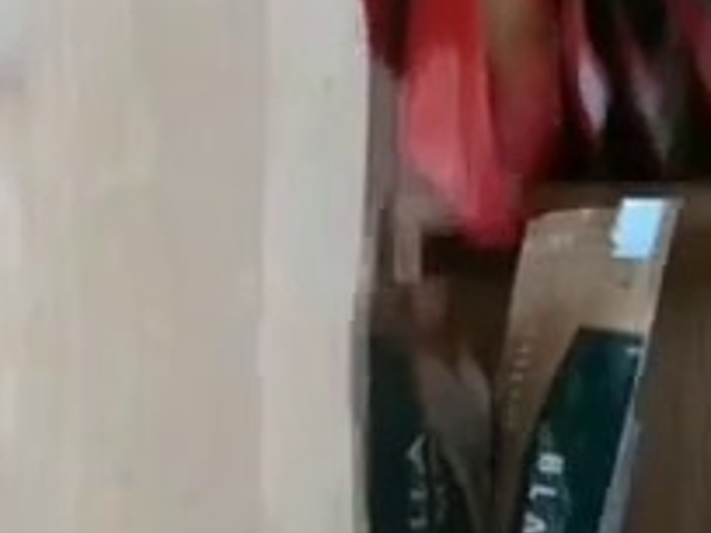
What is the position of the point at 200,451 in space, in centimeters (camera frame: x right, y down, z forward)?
(-2.6, 3.2, 19.1)

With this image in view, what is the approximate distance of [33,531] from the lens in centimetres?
19.6

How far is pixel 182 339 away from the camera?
19.6 centimetres

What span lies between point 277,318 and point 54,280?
43 millimetres

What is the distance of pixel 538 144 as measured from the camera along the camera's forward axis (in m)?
0.114

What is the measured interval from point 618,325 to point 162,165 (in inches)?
4.73

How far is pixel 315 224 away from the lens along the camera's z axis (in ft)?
0.636

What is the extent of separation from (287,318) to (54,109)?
0.060 m

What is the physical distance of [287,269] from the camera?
0.194 metres

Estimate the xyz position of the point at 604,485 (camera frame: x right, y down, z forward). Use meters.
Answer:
(0.022, 0.019, 0.096)

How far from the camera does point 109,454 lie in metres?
0.195

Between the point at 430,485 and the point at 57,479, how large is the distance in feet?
0.376

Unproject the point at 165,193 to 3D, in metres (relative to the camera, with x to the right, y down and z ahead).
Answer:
(-0.033, -0.012, 0.202)

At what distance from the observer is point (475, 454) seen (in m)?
0.102

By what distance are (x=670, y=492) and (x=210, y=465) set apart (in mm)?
76

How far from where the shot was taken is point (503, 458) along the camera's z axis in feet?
0.331

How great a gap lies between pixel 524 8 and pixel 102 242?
11.1cm

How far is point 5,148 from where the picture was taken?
212mm
